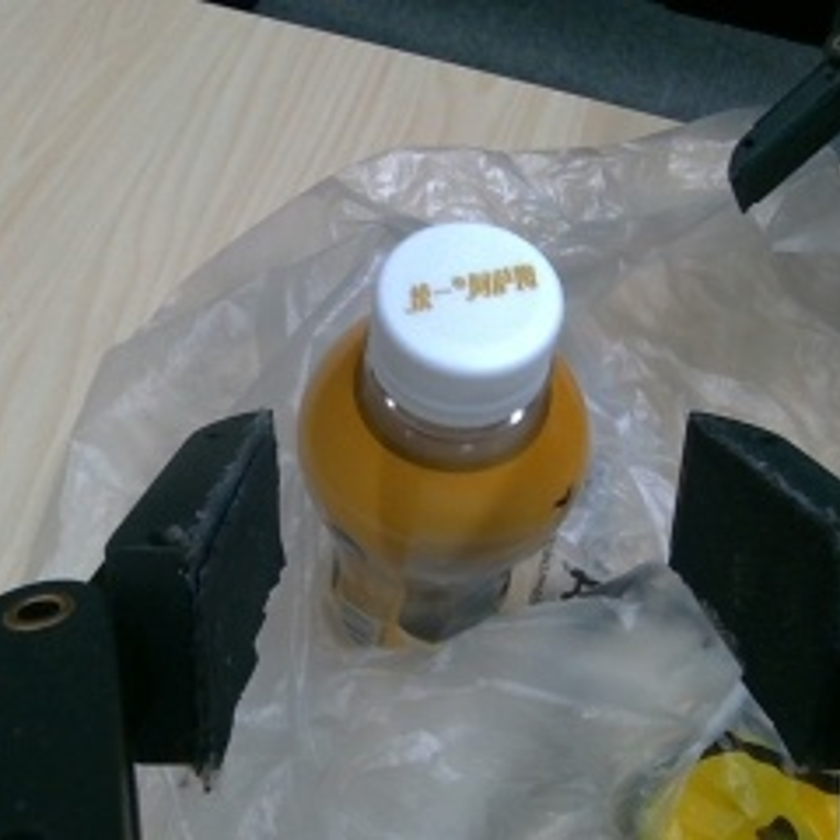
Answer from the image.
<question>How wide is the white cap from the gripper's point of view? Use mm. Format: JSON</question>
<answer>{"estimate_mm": 27}</answer>
